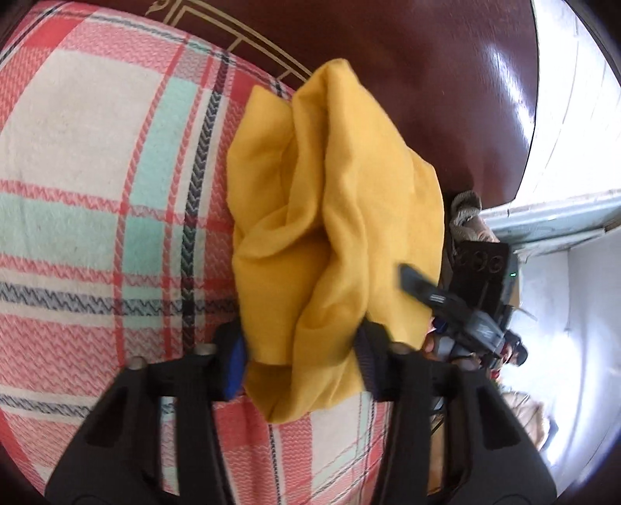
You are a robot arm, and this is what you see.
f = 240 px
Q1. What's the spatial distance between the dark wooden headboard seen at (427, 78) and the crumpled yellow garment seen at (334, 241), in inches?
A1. Straight line: 7.7 in.

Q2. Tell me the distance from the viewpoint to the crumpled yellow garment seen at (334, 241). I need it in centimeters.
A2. I'd say 9.8 cm.

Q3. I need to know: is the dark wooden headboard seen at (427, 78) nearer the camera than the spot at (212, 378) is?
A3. No.

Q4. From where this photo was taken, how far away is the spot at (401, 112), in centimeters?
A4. Approximately 20.8 cm.

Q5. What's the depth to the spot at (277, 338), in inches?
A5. 4.0 in, roughly.

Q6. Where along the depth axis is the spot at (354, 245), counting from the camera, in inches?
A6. Somewhere near 3.8 in.

